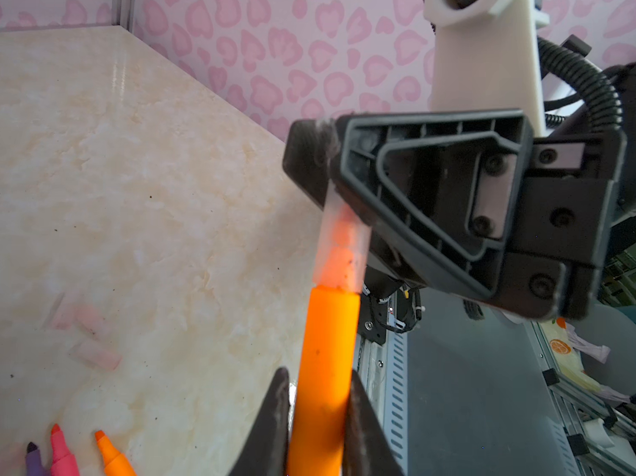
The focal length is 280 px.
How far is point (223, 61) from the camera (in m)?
0.707
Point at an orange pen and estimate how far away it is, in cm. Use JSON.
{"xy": [330, 335], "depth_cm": 7.7}
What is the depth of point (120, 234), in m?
0.362
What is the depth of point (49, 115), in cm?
41.9
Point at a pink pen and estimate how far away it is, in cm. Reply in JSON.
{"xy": [64, 457], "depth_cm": 21.9}
